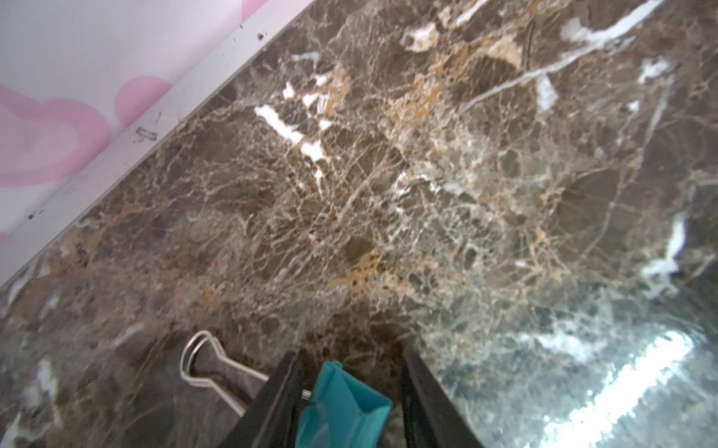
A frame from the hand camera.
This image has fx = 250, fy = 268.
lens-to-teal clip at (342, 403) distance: 8.6 cm
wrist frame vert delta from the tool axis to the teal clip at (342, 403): 0.2 cm down
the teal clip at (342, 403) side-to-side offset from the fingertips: 0.3 cm left
